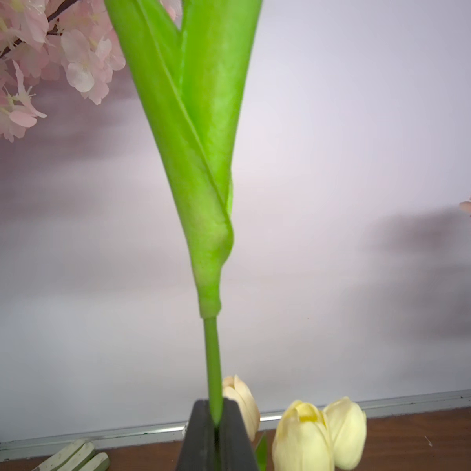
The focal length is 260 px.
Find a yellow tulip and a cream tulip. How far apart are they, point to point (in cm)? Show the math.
Yellow tulip: pixel (301, 448), depth ≈ 14.5 cm
Cream tulip: pixel (235, 389), depth ≈ 20.6 cm
Offset across the image ≈ 3.1 cm
Depth offset = 20.6 - 14.5 = 6.1 cm
Straight-line distance = √(offset across the image² + depth offset²) = √(3.1² + 6.1²) = 6.8 cm
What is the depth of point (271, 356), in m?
0.507
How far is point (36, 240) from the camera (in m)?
0.410
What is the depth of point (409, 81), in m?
0.383
